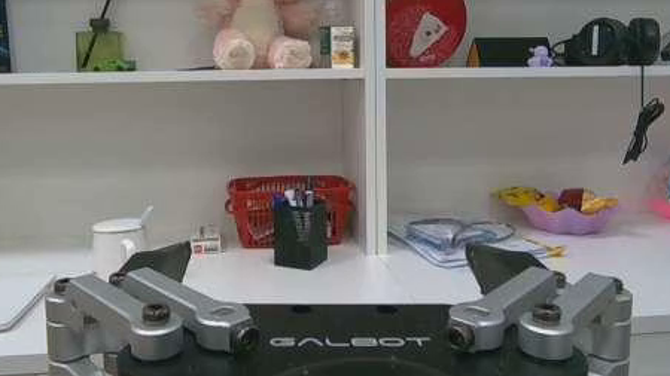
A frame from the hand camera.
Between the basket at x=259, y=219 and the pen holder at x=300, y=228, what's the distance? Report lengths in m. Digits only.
0.141

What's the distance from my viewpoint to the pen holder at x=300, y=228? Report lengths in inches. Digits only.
38.5

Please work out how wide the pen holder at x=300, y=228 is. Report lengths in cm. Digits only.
8.5

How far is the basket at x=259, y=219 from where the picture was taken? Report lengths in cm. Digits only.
109.6

